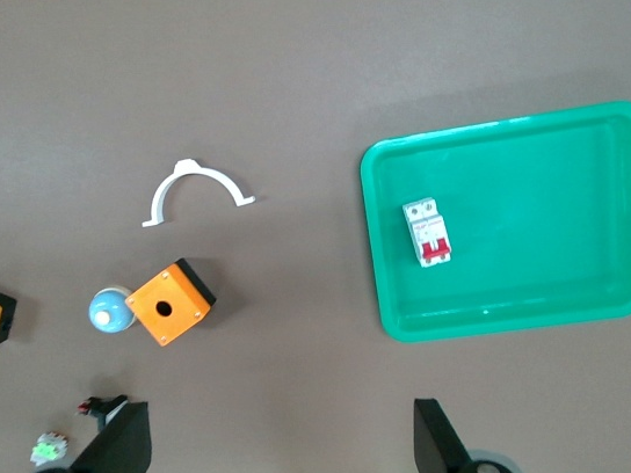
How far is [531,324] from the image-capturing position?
0.572 meters

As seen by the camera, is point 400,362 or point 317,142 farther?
point 400,362

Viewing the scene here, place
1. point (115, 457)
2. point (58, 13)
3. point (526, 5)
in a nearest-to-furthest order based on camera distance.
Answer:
1. point (115, 457)
2. point (526, 5)
3. point (58, 13)

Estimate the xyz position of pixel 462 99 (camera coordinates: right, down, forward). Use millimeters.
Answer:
(177, -166, 544)

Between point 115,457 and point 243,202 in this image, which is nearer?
point 115,457

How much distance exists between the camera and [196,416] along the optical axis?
0.664 meters

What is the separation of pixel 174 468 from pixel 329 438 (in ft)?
0.826

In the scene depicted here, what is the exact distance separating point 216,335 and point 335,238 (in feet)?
0.726

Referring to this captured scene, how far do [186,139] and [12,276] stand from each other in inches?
13.03

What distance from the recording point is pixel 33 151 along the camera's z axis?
59.2cm

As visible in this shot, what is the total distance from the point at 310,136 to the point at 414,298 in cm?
25.3

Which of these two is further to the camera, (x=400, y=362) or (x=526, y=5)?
(x=400, y=362)

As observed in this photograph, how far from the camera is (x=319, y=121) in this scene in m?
0.560

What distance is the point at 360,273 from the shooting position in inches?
23.60

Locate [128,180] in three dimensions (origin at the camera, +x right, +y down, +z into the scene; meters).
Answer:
(-0.248, -0.075, 0.592)

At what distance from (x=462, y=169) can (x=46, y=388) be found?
680 millimetres

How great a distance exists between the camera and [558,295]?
583 millimetres

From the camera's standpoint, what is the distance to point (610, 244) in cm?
56.7

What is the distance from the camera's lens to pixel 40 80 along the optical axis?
57.1 cm

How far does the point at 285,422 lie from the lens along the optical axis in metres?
0.656

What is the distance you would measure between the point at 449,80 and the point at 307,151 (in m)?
0.190

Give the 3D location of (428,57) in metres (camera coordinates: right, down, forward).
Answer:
(0.134, -0.213, 0.536)

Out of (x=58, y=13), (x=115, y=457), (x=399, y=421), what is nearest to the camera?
(x=115, y=457)
